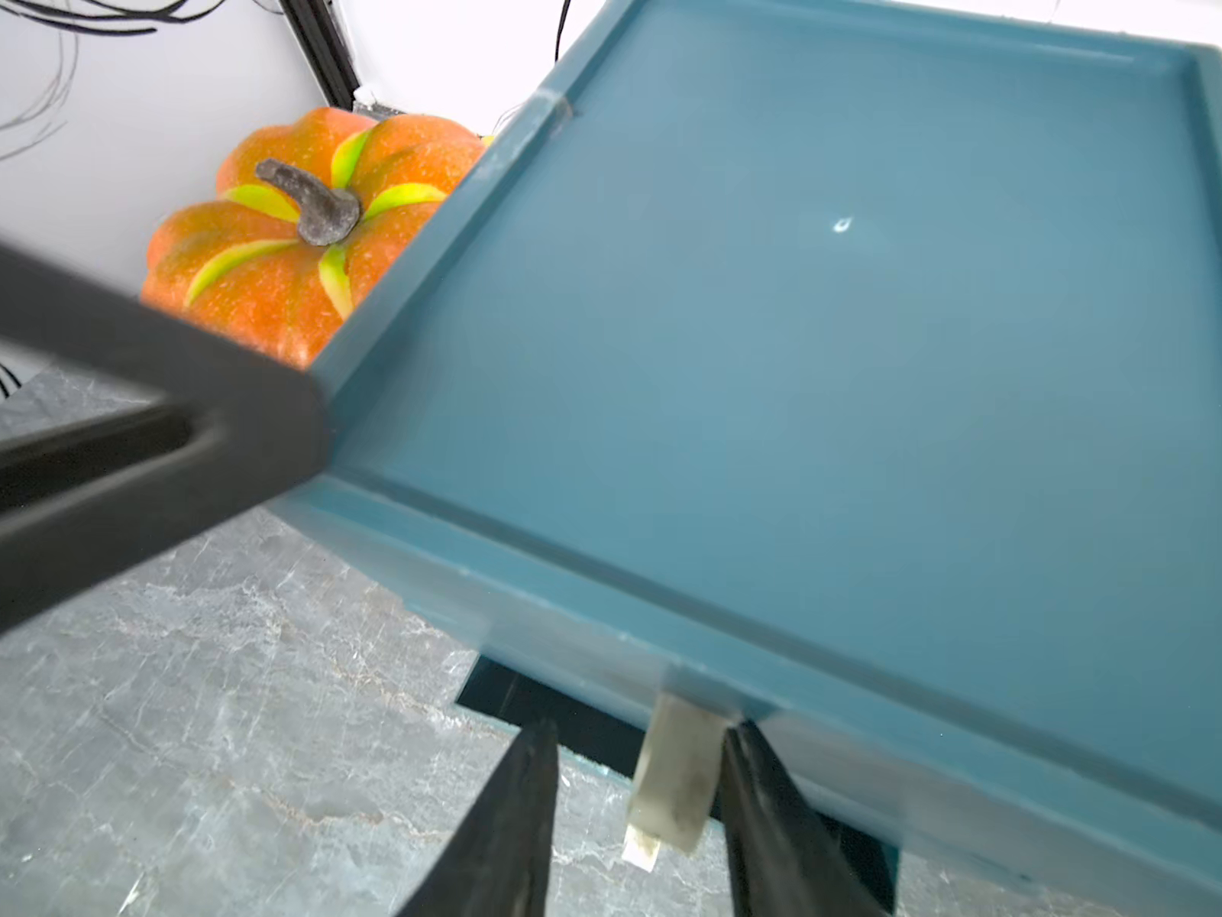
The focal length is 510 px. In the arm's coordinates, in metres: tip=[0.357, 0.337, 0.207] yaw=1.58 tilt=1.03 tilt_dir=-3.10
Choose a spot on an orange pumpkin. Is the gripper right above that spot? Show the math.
Orange pumpkin: at (268, 262)
Going straight down, the gripper lands at: (641, 749)
Offset right in the image ≈ -0.190 m
Offset up in the image ≈ 0.203 m
Image right, in the arm's axes = (cos(yaw), sin(yaw)) = (cos(1.58), sin(1.58)) = (-0.009, 1.000)
Image up, in the arm's axes = (-sin(yaw), cos(yaw)) = (-1.000, -0.009)
Move = offset right · image right + offset up · image up = -0.190 · (-0.009, 1.000) + 0.203 · (-1.000, -0.009) = (-0.201, -0.192) m
Goal = tip + move = (0.357, 0.337) + (-0.201, -0.192) = (0.156, 0.145) m
Distance to move = √((-0.201)² + (-0.192)²) = 0.278 m
Lined up (within 0.02 m)? 0.278 ≥ 0.02, so no
